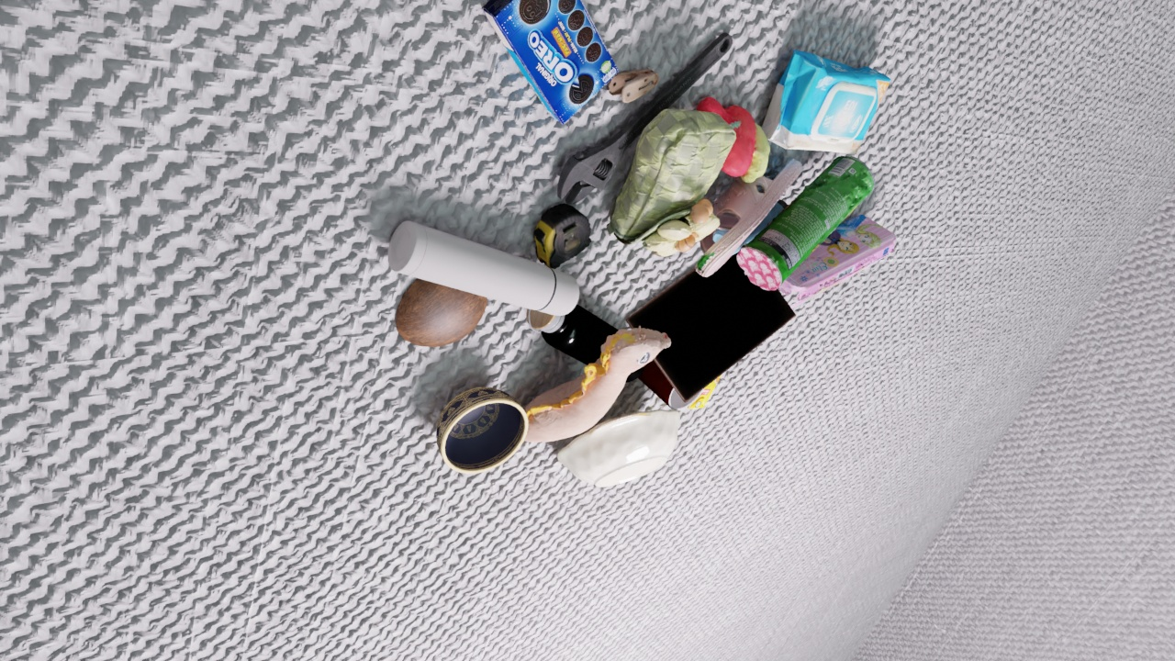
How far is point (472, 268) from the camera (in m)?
0.87
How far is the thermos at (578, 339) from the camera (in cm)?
106.7
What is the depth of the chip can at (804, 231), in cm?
114.9
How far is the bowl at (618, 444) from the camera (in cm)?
121.3
